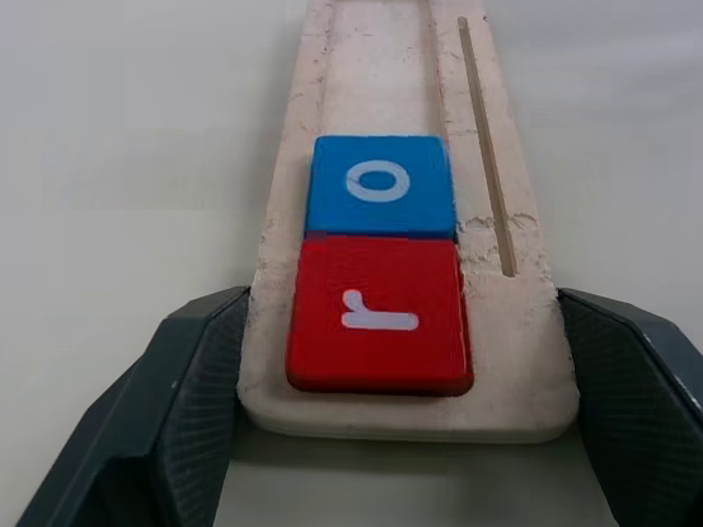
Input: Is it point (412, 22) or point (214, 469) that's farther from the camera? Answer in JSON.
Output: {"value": "point (412, 22)"}
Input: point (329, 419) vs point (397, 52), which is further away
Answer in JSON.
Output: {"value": "point (397, 52)"}
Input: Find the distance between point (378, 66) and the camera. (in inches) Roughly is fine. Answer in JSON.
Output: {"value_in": 6}
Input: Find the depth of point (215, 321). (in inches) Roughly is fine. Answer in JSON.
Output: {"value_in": 3}
